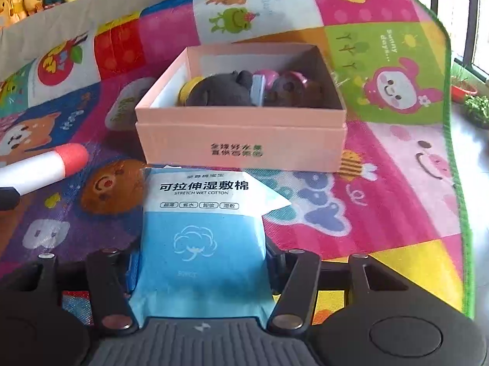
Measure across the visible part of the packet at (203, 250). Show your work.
Real span ~ 4.7 cm
Edge pixels: (141, 242), (265, 258)
Span in the image = sqrt((265 - 141)**2 + (258 - 242)**2) = 125 px
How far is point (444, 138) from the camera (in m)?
0.292
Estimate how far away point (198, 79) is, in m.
0.395
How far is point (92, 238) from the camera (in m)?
0.236
